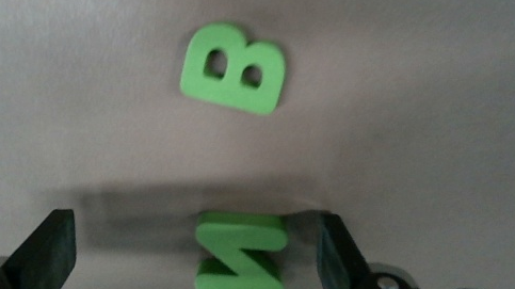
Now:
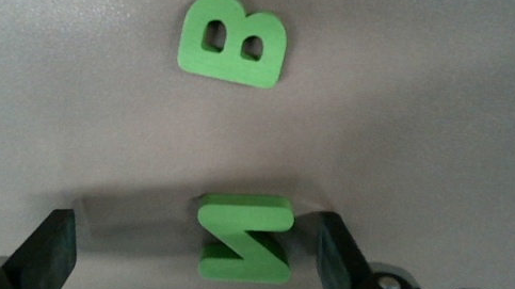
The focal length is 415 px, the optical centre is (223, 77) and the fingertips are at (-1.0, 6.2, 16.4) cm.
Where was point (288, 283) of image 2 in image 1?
out of view
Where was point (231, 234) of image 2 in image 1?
[227, 251]
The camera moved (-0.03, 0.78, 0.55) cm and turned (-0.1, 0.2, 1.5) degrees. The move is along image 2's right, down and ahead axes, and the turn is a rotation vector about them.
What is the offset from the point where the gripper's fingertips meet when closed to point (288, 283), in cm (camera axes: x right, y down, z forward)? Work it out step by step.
Same point in image 1: out of view, so can't triangulate
Depth ≈ 15.0 cm
Right of the camera = (x − centre x) × depth / focal length = (288 − 223) × 15.0 / 415 = 2.3 cm
Down from the camera = (y − centre y) × depth / focal length = (283 − 77) × 15.0 / 415 = 7.4 cm
From the fingertips = (right, down, depth) − fingertips = (2.3, 7.4, 15.0) − (-1.0, 6.2, 16.4) = (3.3, 1.2, -1.4) cm
Would closing now pinch that exact spot? maybe
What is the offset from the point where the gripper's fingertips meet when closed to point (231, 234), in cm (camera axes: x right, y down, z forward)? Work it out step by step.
Same point in image 1: (227, 251)
Lens distortion: small
Corrected for the turn = (227, 251) rotated by (0.1, -0.2, -1.5) degrees = (230, 250)
Disparity in y = 250 − 234 = 16 px
Pixels from centre = 250 − 77 = 173 px
Depth = (focal length × move down − pixels from centre × move ahead) / disparity = (415 × 0.78 − 173 × 0.55) / 16 = (323.7 − 95.15) / 16 = 228.55 / 16 = 14.3 cm
Right of the camera = (x − centre x) × depth / focal length = (231 − 223) × 14.3 / 415 = 0.3 cm
Down from the camera = (y − centre y) × depth / focal length = (234 − 77) × 14.3 / 415 = 5.4 cm
From the fingertips = (right, down, depth) − fingertips = (0.3, 5.4, 14.3) − (-1.0, 6.2, 16.4) = (1.3, -0.8, -2.1) cm
Would closing now pinch that exact spot? yes
